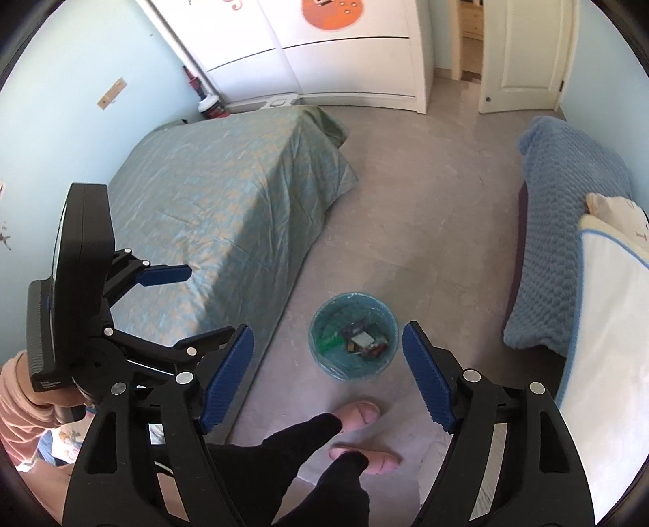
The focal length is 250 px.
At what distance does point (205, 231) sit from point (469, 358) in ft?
3.137

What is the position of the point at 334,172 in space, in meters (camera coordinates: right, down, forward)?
(0.027, -0.370, 0.943)

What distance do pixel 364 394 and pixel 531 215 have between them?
840 mm

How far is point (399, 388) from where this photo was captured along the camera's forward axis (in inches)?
30.37

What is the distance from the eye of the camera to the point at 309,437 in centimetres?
54.9

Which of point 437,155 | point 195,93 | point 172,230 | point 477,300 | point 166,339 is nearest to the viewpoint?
point 166,339

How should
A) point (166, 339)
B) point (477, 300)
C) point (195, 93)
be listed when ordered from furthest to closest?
point (195, 93)
point (477, 300)
point (166, 339)

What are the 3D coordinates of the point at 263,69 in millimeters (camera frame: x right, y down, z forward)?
(-438, -1341, 1273)

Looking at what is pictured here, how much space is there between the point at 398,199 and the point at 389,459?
103.7cm

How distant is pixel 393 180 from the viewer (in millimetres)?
1069

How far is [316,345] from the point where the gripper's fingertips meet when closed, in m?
0.555

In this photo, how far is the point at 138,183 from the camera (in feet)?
3.174

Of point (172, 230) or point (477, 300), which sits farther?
point (477, 300)

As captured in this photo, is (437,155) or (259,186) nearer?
(259,186)

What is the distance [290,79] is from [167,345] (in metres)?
1.659

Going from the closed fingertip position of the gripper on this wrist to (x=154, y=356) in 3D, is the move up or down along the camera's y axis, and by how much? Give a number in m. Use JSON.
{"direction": "down", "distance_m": 0.020}

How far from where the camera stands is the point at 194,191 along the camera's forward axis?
0.749 metres

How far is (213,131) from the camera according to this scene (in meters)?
0.881

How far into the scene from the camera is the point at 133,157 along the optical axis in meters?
1.187

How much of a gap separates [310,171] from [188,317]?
614mm

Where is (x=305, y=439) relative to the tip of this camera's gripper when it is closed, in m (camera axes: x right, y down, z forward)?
(-0.058, 0.412, 0.399)

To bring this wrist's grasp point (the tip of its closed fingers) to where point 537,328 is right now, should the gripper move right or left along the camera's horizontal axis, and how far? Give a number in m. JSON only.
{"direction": "right", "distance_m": 0.476}

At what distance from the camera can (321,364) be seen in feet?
2.011

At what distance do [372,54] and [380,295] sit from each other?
4.073 ft

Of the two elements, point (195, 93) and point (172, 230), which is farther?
point (195, 93)

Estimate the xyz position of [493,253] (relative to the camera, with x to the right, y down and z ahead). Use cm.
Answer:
(65.8, -5.0, 83.4)

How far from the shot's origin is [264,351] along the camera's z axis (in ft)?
2.952
